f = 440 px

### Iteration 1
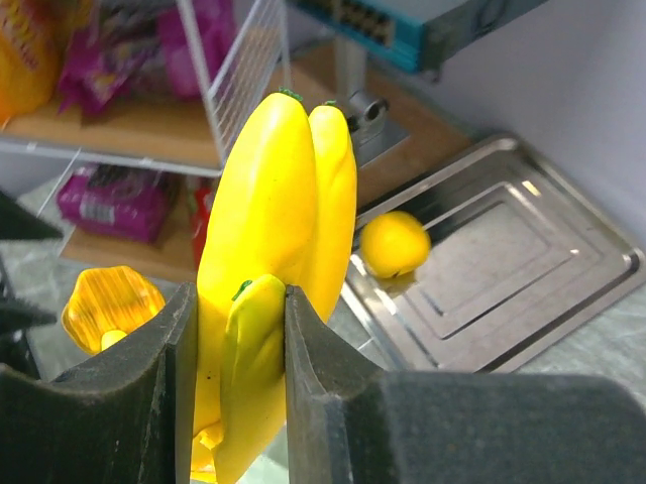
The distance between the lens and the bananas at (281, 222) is 0.132 m.
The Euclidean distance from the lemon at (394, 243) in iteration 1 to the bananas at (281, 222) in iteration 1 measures 0.388 m.

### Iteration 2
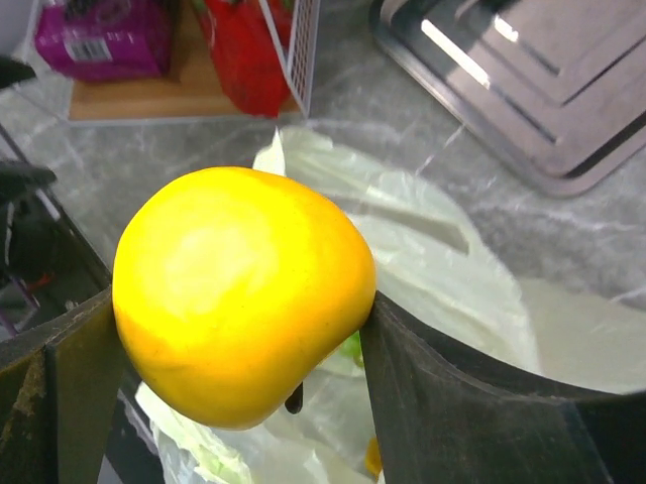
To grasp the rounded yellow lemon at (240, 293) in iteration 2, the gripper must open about 0.066 m.
